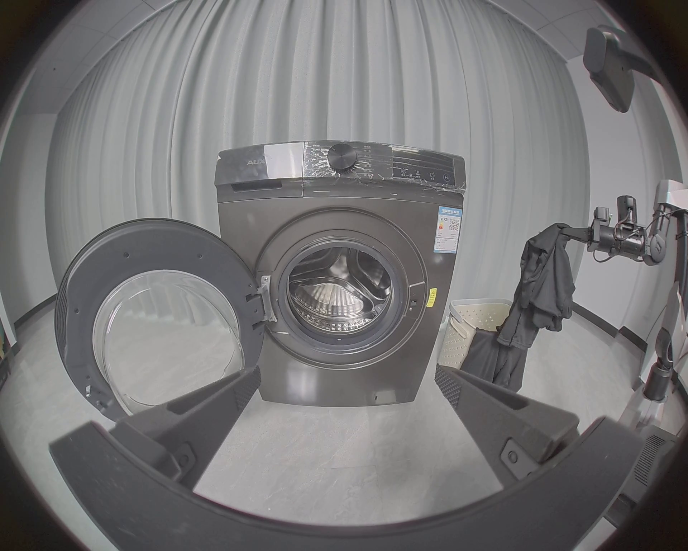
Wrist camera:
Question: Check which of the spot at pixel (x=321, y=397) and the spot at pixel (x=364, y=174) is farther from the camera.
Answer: The spot at pixel (x=321, y=397).

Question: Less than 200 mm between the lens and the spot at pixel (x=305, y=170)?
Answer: No.

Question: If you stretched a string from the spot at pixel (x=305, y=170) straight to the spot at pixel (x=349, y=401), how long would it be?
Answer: 733 mm.

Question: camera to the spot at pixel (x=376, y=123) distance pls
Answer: 764 mm.

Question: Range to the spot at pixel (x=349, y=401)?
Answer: 602 mm.

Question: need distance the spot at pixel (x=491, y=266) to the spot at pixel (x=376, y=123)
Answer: 1112 mm.

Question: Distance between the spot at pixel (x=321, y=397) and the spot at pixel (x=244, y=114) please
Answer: 1332 mm.

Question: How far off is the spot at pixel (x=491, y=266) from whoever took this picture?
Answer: 1041 mm.

